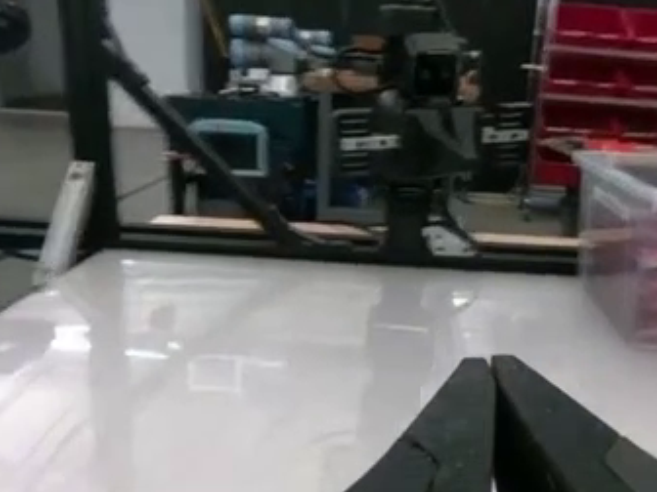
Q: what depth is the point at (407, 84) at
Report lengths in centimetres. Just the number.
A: 54.3
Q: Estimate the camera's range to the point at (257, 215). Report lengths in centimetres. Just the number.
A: 73.8
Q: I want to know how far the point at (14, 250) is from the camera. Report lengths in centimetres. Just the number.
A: 76.8
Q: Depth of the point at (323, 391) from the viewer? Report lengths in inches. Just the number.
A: 18.0
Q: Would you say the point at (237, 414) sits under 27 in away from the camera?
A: Yep.
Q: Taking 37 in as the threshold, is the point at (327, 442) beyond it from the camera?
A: Nope.
